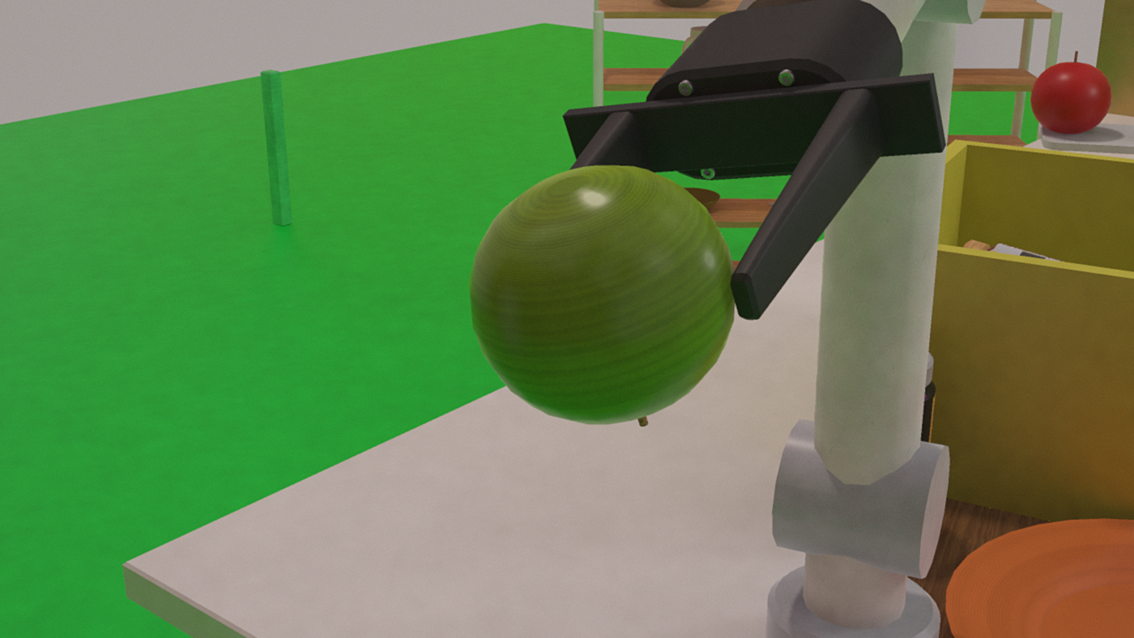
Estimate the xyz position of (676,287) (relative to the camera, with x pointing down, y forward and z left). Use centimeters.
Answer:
(-0.8, 32.4, -2.6)

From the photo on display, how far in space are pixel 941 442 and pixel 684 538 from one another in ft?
0.603

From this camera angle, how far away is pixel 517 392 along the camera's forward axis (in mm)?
345

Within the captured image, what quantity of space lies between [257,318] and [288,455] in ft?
2.335

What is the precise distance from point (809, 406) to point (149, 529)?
144.9cm

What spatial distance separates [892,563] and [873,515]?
0.093ft

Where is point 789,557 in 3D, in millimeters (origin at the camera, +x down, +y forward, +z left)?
(147, 847, -137)

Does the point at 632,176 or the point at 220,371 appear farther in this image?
the point at 220,371

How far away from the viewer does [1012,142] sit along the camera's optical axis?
9.182 feet

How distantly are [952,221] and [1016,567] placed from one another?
15.37 inches

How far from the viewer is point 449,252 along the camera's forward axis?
352.0 centimetres

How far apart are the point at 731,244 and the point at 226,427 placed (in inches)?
59.95

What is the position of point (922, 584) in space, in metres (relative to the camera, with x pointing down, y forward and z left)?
(0.157, 0.813, -0.211)

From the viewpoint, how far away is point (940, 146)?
15.89 inches

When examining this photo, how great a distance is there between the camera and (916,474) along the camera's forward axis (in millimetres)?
672

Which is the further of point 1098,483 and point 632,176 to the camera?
point 1098,483

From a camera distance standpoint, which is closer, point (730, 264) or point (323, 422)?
point (730, 264)

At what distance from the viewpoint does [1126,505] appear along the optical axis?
855 mm

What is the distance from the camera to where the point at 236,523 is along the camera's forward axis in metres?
0.889

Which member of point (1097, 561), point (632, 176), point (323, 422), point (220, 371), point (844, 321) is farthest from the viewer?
point (220, 371)

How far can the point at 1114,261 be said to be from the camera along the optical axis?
109.2 cm

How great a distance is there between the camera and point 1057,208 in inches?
43.32

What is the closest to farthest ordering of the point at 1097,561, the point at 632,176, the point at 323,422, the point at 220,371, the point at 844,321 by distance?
the point at 632,176
the point at 844,321
the point at 1097,561
the point at 323,422
the point at 220,371
